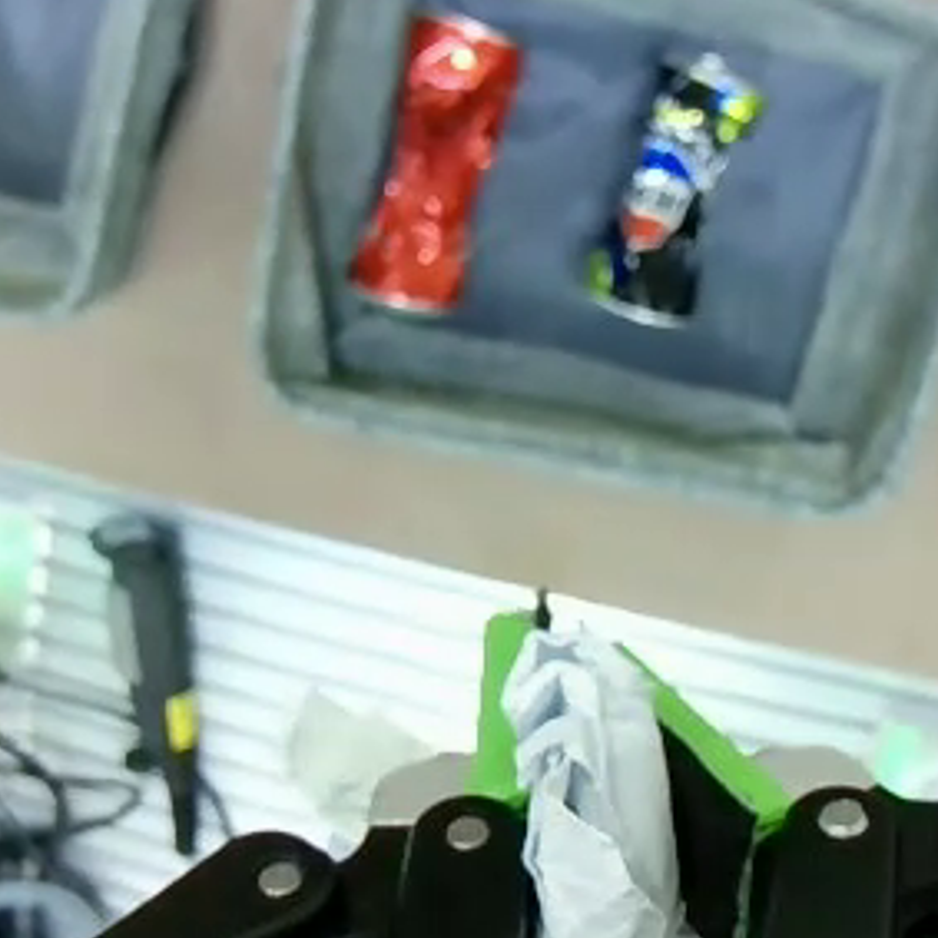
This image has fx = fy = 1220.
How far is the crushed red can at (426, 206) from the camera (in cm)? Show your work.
Physical span ≈ 12.4 cm
Opposite edges: (401, 310), (473, 20)
Span in pixels = sqrt((473 - 401)^2 + (310 - 20)^2) = 299 px
Depth = focal length * physical span / span in pixels = 1220 * 12.4 / 299 = 50.6 cm
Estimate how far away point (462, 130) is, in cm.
50.3
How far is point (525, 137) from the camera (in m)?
0.536
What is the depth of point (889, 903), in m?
0.091
